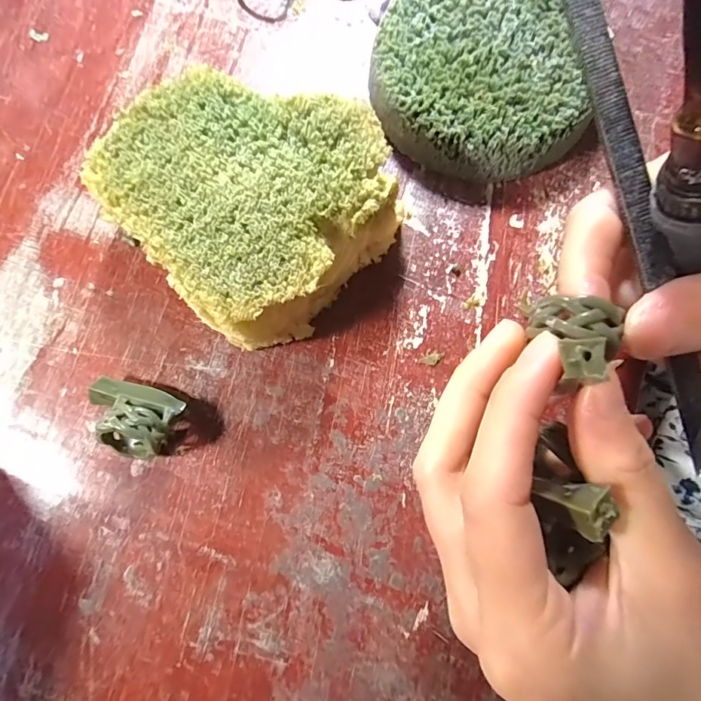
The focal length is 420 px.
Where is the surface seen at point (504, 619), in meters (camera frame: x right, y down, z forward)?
(0.035, 0.061, 0.096)

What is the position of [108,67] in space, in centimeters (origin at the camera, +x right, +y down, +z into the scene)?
(-12.3, -14.4, 21.5)

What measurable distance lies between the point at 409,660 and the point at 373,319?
13.6 cm

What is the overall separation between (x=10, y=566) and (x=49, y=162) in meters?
0.18

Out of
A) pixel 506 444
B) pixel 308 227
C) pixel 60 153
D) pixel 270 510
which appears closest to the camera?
pixel 506 444

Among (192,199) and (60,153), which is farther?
(60,153)

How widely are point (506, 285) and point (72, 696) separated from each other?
9.52 inches

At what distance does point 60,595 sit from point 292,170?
191mm

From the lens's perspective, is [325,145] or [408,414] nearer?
[325,145]

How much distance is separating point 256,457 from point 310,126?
0.13 m

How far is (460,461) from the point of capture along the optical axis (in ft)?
0.39

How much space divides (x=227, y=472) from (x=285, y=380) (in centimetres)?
4.5

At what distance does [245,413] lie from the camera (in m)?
0.18

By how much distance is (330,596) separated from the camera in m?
0.17

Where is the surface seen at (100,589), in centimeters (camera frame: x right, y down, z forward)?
(-10.0, 9.5, 16.9)

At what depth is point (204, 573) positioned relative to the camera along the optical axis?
0.17m

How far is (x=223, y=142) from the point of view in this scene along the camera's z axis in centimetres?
15.9

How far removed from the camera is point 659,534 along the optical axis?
3.96 inches

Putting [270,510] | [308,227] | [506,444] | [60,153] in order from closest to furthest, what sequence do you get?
[506,444], [308,227], [270,510], [60,153]

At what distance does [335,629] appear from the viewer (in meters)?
0.17

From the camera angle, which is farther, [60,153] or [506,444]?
[60,153]

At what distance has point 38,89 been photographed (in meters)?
0.21

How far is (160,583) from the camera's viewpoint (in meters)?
0.17
